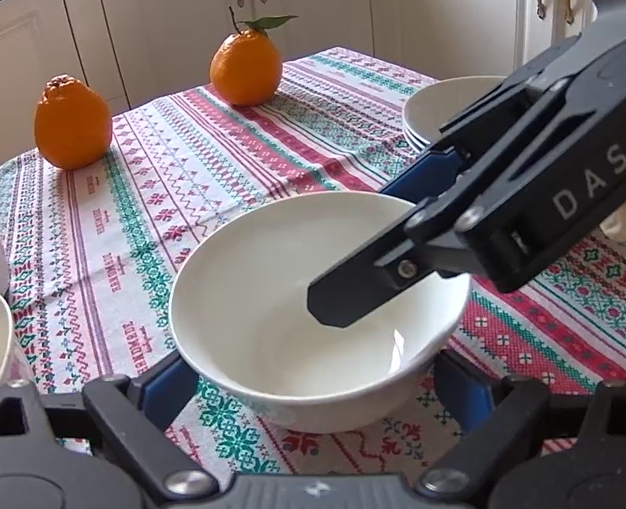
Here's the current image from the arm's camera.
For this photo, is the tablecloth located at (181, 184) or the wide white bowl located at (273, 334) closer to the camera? wide white bowl
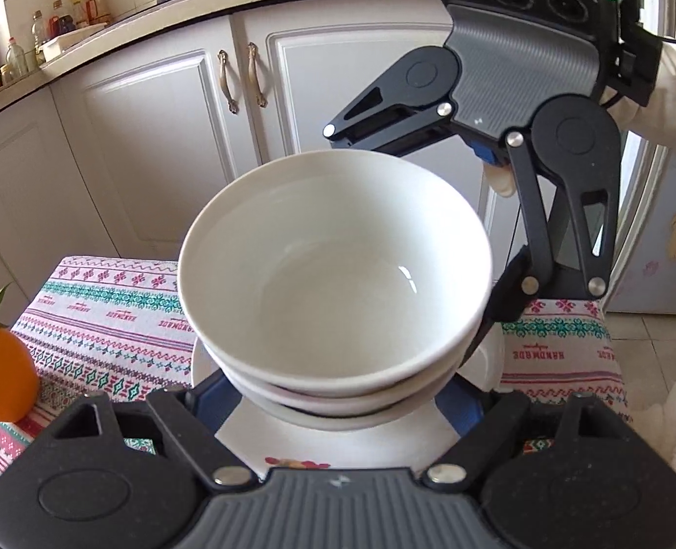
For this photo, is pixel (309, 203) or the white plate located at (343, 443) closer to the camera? pixel (309, 203)
